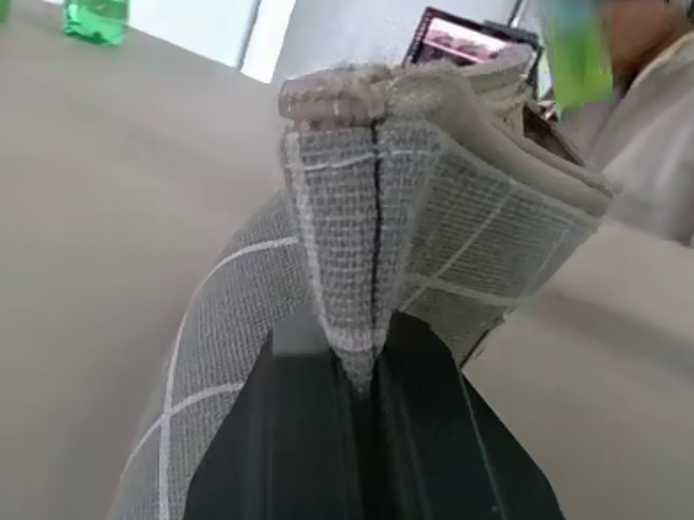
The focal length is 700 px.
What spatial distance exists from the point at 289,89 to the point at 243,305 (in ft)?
0.196

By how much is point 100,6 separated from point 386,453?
0.701m

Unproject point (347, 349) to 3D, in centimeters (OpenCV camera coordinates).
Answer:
(0.0, 0.9, 7.4)

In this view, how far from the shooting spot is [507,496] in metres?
0.064

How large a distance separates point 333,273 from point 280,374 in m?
0.012

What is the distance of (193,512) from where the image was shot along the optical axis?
6.1cm

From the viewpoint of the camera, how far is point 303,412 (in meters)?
0.066

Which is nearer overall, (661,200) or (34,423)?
(34,423)

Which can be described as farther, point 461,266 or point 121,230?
point 121,230

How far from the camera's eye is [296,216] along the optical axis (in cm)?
7.2

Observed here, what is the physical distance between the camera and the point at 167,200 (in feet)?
1.088

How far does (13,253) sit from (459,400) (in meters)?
0.213

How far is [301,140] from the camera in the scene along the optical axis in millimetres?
69

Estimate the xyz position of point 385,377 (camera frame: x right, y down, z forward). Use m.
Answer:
(0.004, 0.012, 0.071)

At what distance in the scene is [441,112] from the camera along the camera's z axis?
0.241 ft

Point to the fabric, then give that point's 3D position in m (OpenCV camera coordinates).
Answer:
(415, 202), at (0.007, -0.006, 0.070)

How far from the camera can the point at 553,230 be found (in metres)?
0.114
